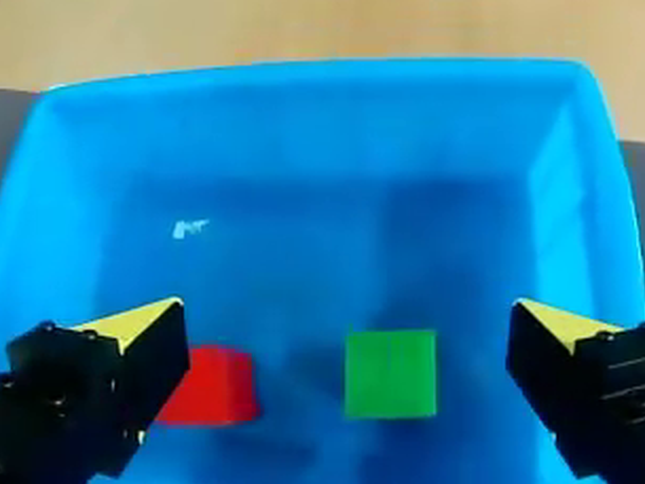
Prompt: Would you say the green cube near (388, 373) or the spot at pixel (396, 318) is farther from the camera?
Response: The spot at pixel (396, 318)

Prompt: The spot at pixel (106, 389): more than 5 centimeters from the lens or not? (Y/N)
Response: Y

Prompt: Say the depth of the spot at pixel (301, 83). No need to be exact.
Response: Approximately 14 centimeters

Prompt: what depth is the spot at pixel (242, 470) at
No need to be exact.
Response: Approximately 17 centimeters

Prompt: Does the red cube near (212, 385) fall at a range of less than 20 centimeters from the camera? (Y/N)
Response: Y

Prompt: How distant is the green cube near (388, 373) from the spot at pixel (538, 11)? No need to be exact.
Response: Approximately 128 centimeters

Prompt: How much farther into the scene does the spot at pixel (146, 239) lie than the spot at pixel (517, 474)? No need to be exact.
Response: Approximately 6 centimeters

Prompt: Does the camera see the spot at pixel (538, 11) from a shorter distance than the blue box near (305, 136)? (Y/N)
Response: N

